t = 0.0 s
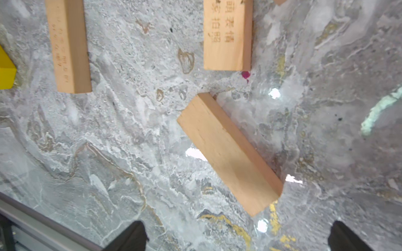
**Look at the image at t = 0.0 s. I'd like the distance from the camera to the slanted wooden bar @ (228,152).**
Approx. 12.3 cm

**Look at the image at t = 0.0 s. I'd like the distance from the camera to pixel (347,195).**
Approx. 10.4 cm

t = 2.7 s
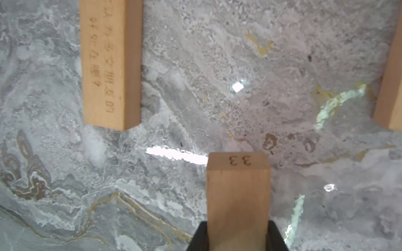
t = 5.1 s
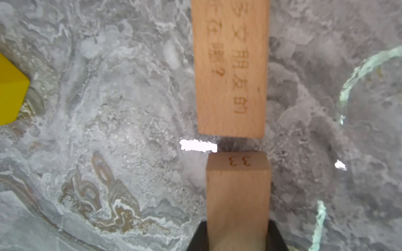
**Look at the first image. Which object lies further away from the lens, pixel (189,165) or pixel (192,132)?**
Pixel (189,165)

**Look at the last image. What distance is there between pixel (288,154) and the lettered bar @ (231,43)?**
Approx. 4.9 cm

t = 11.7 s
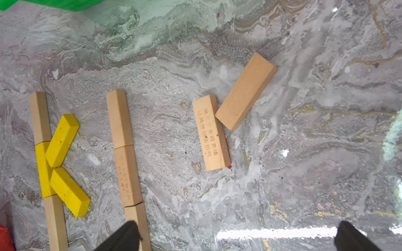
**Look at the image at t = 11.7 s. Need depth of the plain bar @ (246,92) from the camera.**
Approx. 19.7 cm

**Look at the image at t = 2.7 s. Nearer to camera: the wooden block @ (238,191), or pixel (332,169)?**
The wooden block @ (238,191)

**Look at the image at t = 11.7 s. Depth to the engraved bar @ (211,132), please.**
Approx. 22.0 cm

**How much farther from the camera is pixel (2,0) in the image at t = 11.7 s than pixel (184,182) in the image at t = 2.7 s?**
15.0 cm

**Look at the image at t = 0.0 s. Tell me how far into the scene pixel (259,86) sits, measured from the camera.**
Approx. 11.8 cm

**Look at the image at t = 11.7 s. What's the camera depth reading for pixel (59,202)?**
Approx. 41.3 cm

